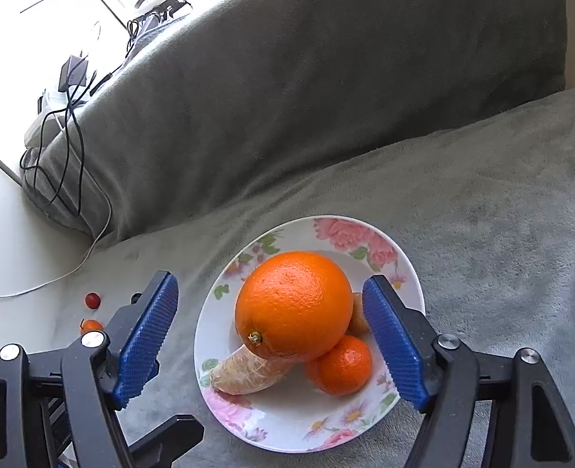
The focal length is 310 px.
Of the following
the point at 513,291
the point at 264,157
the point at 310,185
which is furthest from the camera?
the point at 264,157

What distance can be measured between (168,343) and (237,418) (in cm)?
14.3

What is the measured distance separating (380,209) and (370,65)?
0.422 feet

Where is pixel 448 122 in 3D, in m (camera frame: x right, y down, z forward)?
(0.168, -0.109, 0.274)

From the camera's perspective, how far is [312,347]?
6.11 inches

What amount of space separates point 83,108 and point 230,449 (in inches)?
16.13

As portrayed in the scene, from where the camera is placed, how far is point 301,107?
11.20 inches

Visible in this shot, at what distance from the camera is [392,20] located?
20.2 centimetres

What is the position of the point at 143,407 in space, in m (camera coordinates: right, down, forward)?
(-0.147, 0.190, 0.266)

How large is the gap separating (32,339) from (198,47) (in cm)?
56.2

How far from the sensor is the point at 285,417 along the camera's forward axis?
188 millimetres

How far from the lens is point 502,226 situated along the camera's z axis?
192 millimetres

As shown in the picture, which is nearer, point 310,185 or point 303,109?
point 303,109

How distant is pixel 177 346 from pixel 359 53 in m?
0.33

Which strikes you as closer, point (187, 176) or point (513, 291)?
point (513, 291)

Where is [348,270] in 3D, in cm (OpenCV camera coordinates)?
(4.7, 2.8, 23.3)

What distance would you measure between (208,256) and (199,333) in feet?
0.36

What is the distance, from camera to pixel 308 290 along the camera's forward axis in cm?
15.6

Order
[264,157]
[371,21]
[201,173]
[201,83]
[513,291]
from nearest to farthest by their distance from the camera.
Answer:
[513,291]
[371,21]
[201,83]
[264,157]
[201,173]

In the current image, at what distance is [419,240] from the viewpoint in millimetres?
226

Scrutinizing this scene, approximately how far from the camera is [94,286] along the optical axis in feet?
1.45

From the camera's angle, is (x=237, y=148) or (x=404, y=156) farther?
(x=237, y=148)

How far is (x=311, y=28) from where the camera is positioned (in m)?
0.22
